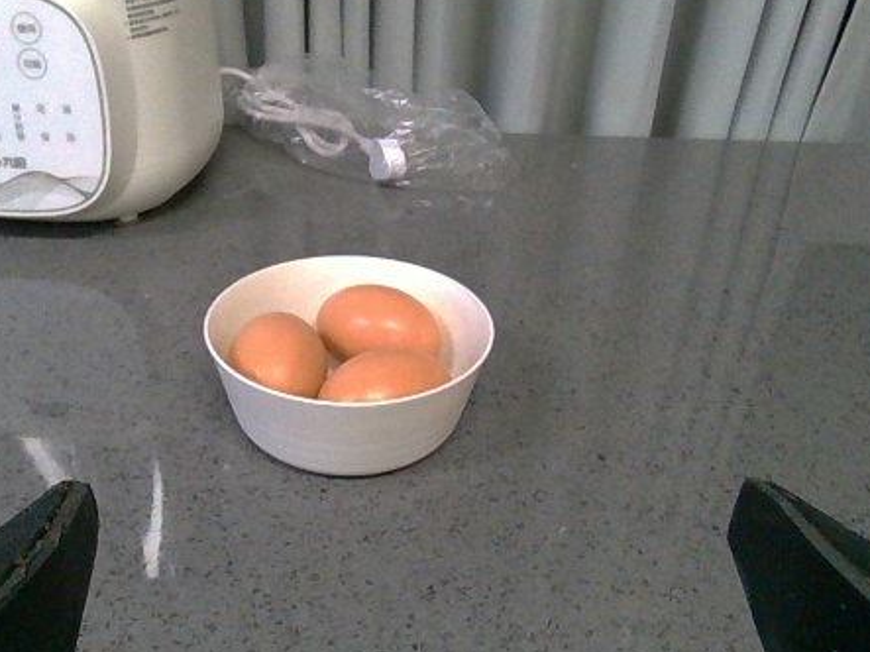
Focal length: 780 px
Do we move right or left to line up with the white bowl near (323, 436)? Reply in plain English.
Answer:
Pretty sure it's left.
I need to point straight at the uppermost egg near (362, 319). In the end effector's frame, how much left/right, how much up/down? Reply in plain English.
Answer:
Move 0.003 m to the right and 0.101 m down.
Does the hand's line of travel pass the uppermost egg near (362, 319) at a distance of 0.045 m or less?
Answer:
No.
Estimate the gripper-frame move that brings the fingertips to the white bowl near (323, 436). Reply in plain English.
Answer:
Using the gripper's own axes, the move from the fingertips to the white bowl near (323, 436) is 0.013 m to the left, 0.111 m down and 0.156 m forward.
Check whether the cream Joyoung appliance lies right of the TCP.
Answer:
No.
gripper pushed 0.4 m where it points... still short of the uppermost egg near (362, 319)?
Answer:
No.
